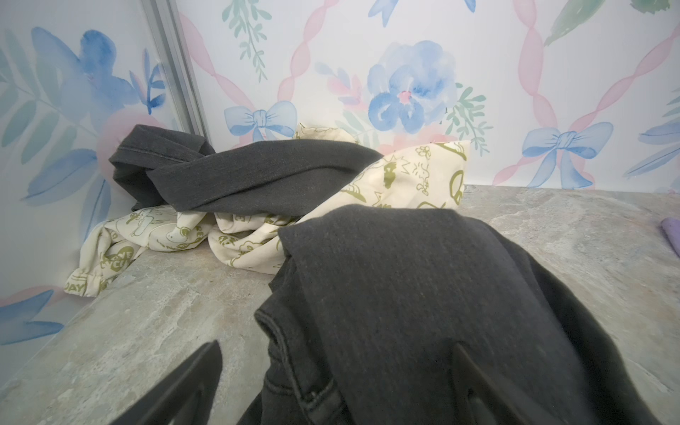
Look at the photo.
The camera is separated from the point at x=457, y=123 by 17 in.
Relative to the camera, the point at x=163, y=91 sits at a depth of 16 in.
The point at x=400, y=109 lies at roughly 17 in from the camera.
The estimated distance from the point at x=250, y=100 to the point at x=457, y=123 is 15 in.
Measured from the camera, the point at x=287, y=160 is 8 in away.
